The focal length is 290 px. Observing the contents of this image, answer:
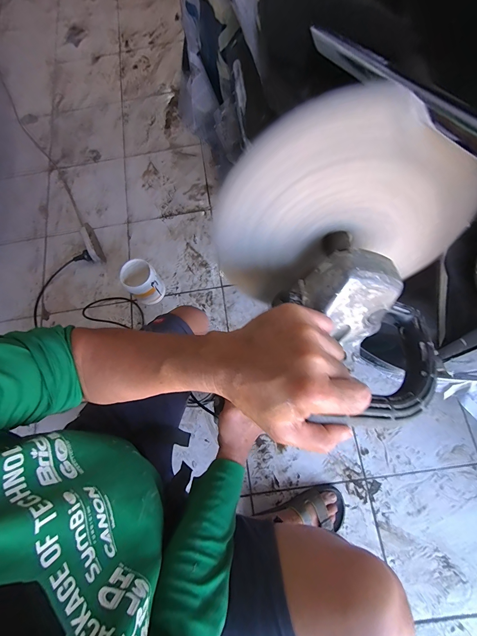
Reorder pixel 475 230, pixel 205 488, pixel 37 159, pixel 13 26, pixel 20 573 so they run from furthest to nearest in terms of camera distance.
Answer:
pixel 13 26
pixel 37 159
pixel 205 488
pixel 475 230
pixel 20 573

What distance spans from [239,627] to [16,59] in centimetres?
203.8

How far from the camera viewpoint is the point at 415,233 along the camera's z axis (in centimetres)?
29.6

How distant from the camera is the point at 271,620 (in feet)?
1.070

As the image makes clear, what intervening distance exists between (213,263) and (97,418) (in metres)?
0.597

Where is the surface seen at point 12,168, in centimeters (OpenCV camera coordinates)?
(-85.3, -56.3, 108.9)

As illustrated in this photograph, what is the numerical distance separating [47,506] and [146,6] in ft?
6.338

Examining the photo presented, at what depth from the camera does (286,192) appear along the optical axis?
0.846 ft

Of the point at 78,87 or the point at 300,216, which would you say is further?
the point at 78,87

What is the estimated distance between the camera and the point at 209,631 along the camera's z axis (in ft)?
1.024

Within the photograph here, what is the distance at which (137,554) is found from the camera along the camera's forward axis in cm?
30.8

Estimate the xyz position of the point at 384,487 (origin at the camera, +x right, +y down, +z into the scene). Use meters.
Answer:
(0.372, 0.433, 0.749)

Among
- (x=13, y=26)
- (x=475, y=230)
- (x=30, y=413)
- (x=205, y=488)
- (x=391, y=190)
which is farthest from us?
(x=13, y=26)

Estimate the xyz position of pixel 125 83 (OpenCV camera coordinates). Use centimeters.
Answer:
(-47.3, -97.5, 122.2)

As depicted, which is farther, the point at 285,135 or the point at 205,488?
the point at 205,488

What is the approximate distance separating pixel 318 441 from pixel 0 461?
0.247 meters

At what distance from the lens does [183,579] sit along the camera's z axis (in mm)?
333

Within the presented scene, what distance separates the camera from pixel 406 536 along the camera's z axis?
0.716m

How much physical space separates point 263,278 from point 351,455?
2.109ft

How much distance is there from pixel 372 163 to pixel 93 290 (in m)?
0.934

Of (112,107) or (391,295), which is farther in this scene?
(112,107)

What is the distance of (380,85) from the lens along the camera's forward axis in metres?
0.212

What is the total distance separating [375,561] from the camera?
0.330 m
